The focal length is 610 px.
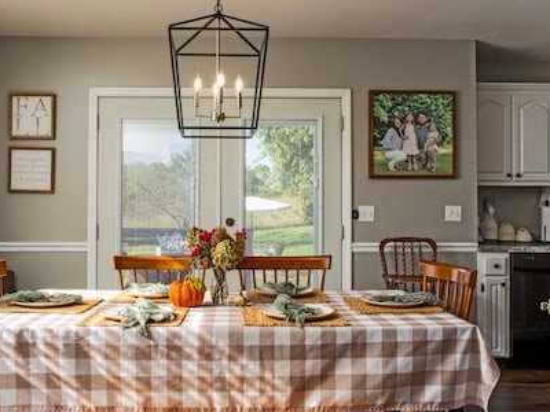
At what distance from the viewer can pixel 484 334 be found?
4.63 meters

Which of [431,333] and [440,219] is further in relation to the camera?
[440,219]

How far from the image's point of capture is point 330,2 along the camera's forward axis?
378cm

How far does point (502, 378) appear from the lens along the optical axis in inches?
174

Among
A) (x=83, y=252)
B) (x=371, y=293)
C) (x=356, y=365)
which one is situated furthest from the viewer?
(x=83, y=252)

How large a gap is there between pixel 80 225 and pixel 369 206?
216 cm

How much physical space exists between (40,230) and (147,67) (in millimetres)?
1442

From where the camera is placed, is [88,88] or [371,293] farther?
[88,88]

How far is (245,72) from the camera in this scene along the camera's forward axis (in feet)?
14.8

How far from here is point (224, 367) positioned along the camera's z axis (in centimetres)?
207

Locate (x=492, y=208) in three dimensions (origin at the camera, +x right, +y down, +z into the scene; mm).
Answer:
(1832, 17, 5264)

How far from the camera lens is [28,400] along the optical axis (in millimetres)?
2029

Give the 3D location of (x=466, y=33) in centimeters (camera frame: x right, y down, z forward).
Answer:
(138, -125, 450)

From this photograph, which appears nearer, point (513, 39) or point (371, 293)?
point (371, 293)

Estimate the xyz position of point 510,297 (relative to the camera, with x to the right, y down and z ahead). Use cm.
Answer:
(175, 68, 467)

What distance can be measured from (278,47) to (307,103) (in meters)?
0.47

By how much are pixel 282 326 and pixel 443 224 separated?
9.37 ft

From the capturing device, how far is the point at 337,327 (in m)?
2.12

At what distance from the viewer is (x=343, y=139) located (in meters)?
4.59

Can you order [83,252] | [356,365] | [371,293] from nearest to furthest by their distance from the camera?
1. [356,365]
2. [371,293]
3. [83,252]

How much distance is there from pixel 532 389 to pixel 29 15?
4.14 m

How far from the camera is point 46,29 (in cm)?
424

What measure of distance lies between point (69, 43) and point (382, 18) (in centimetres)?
227
